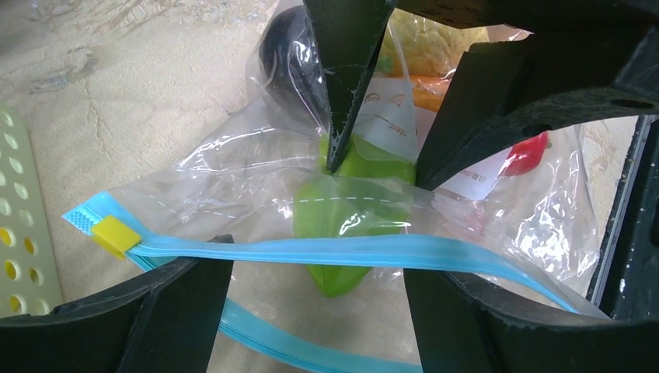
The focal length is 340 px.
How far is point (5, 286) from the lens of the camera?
0.126 meters

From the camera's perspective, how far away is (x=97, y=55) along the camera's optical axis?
0.226m

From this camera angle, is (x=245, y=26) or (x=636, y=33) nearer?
(x=636, y=33)

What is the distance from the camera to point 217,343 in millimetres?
170

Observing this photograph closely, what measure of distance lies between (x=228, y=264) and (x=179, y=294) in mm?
44

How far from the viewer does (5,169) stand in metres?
0.155

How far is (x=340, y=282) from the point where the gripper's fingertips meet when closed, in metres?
0.021

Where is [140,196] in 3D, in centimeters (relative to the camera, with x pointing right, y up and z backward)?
(-11.2, -0.5, -19.3)

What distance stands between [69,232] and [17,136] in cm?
5.9

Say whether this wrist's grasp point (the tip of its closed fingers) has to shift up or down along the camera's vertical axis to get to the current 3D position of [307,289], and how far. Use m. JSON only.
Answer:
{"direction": "down", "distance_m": 0.032}

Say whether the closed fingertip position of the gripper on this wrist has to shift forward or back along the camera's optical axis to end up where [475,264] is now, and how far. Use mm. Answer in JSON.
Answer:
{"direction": "back", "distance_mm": 47}

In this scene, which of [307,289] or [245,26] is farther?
[245,26]

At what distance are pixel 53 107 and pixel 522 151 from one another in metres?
0.281

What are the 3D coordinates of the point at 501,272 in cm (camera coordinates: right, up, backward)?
(5.2, -2.6, -10.3)

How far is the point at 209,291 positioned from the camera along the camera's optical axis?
119 mm

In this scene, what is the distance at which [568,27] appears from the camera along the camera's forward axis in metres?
0.082

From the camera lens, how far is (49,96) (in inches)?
8.21

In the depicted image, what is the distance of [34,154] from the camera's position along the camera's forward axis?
19.3cm

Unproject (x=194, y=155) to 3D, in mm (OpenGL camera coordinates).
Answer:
(-87, 20, -208)

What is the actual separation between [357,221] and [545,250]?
159 millimetres

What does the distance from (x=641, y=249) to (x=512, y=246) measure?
0.098 metres

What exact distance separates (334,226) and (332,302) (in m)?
0.069

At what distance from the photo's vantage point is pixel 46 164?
0.192 metres

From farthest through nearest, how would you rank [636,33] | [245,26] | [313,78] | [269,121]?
1. [245,26]
2. [269,121]
3. [313,78]
4. [636,33]

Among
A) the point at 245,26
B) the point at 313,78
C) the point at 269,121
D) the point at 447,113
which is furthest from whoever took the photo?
the point at 245,26

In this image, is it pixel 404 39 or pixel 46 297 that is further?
pixel 404 39

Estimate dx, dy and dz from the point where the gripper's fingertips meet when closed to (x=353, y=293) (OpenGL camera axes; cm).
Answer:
(1.9, -3.5, -4.2)
